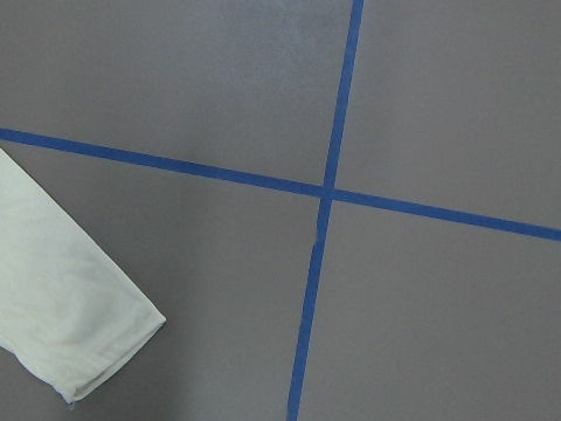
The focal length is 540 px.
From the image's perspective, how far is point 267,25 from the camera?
48.6 centimetres

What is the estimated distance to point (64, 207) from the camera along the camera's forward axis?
451 mm

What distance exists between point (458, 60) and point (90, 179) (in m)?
0.345

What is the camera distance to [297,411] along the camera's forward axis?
444 millimetres

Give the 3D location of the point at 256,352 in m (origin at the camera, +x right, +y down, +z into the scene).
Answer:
(-0.020, 0.117, 0.448)

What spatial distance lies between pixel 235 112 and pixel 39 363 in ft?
0.855

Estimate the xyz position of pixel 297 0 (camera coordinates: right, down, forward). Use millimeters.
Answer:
(15, -192, 491)

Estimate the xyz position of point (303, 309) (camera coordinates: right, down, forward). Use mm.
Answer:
(19, 83, 455)

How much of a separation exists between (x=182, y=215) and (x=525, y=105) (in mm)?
324

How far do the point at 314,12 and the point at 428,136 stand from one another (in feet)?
0.500

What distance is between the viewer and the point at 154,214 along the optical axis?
45.6cm

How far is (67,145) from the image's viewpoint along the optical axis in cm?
45.8

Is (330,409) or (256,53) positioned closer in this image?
(330,409)

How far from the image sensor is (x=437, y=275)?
18.41 inches

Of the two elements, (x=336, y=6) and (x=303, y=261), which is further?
(x=336, y=6)

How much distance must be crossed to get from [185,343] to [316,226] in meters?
0.146

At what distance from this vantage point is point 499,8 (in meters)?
0.505

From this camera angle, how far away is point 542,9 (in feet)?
1.668

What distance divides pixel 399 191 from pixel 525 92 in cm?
15.2

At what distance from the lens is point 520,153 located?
1.601 feet
